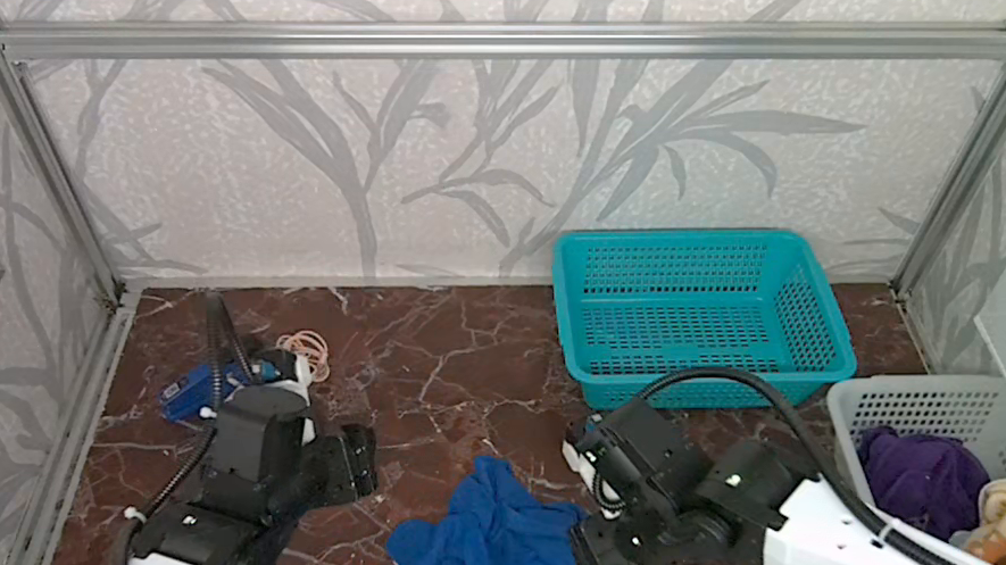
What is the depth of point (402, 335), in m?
1.191
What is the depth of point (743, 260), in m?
1.187
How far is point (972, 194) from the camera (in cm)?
113.1
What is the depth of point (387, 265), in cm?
127.5
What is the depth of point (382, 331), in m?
1.200
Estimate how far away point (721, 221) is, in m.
1.222
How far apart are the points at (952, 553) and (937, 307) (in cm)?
85.7
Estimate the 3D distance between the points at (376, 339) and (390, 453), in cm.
19.2
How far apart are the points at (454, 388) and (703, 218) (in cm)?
44.3
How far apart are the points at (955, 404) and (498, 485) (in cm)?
56.4
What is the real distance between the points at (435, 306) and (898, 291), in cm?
70.2
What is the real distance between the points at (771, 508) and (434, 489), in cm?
54.7
